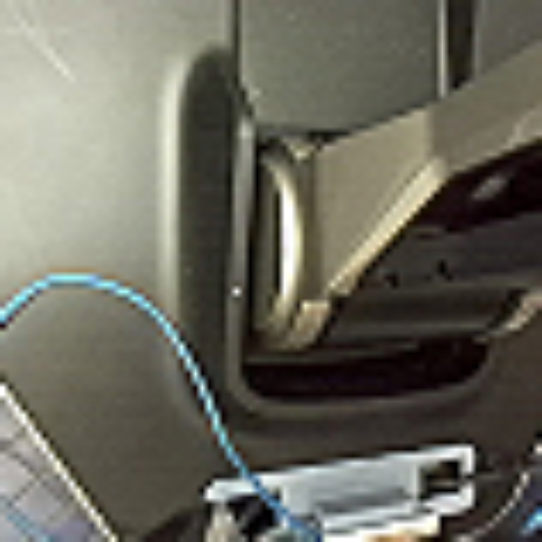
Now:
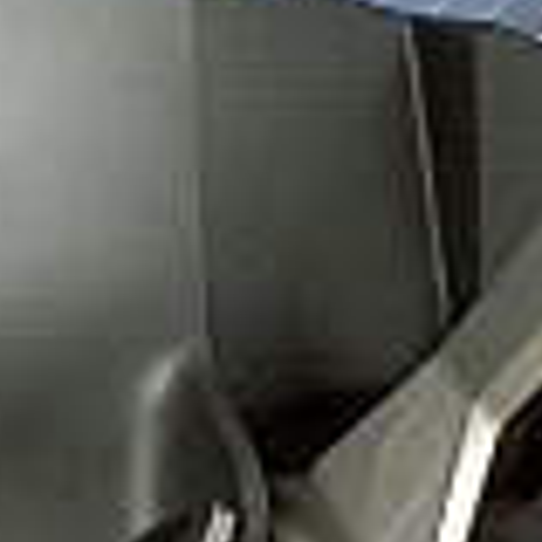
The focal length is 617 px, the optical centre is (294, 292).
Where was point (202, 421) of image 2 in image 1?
[215, 84]
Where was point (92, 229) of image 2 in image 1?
out of view
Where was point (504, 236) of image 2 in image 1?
[505, 23]
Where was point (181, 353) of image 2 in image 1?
[207, 44]
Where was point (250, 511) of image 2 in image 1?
[240, 132]
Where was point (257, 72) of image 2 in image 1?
out of view
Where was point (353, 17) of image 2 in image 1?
out of view
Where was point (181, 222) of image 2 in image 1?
out of view
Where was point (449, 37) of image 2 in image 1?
out of view
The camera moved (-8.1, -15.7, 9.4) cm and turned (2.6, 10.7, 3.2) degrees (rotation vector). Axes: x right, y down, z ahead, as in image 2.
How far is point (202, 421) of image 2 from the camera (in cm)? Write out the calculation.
Same point in image 1: (215, 84)
Lens distortion: small
Without the rotation = (215, 84) rotated by (-2.6, -10.7, -3.2) degrees = (84, 114)
Parallax in y = 114 − 421 = -307 px
Pixels from centre = 114 − 292 = -178 px
Depth = (focal length × move down − pixels from centre × move ahead) ÷ parallax = (617 × (-15.7) − (-178) × 9.4) ÷ (-307) = (-9686.9 − (-1673.2)) ÷ (-307) = -8013.7 ÷ (-307) = 26.1 cm
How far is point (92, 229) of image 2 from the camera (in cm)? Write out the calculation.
Same point in image 1: out of view, so can't triangulate
Estimated depth ≈ 25.2 cm
